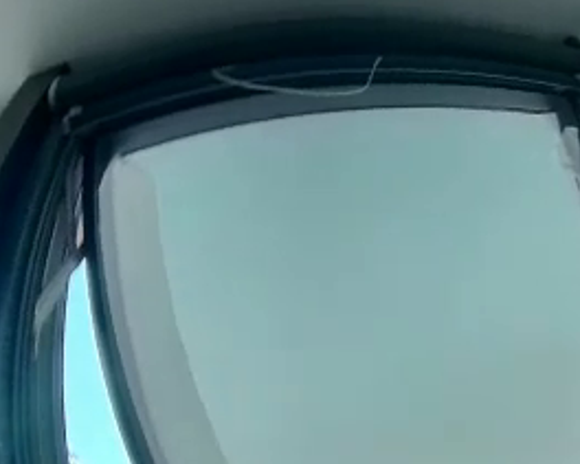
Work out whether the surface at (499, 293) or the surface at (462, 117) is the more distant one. The surface at (462, 117)
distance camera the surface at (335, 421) About 37.5 cm
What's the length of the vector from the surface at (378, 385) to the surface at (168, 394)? About 26.8 cm
